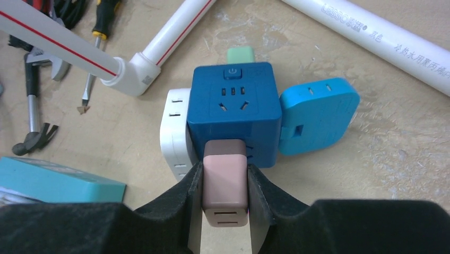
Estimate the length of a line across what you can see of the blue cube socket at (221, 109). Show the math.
Real size ~ 5.9 cm
Edge pixels: (189, 105), (281, 117)
Size in the image = sqrt((281 - 189)**2 + (117 - 105)**2) = 93 px
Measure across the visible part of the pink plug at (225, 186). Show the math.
Real size ~ 5.3 cm
Edge pixels: (225, 139), (225, 226)
Size in the image = 226 - 139 = 87 px
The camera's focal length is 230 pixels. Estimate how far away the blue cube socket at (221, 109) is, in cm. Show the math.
Depth = focal length * real size / size in the image = 230 * 5.9 / 93 = 14.6 cm
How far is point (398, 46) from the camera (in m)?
0.179
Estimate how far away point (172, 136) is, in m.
0.142
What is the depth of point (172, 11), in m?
0.298
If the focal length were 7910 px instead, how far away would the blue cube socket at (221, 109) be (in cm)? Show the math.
Depth = focal length * real size / size in the image = 7910 * 5.9 / 93 = 501.8 cm
